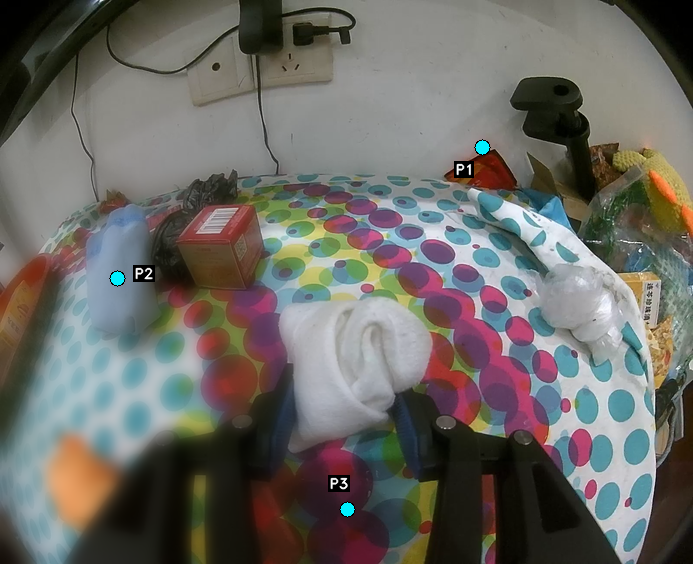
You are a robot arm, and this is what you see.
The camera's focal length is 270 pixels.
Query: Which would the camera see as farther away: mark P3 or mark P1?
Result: mark P1
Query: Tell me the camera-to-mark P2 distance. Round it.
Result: 12 centimeters
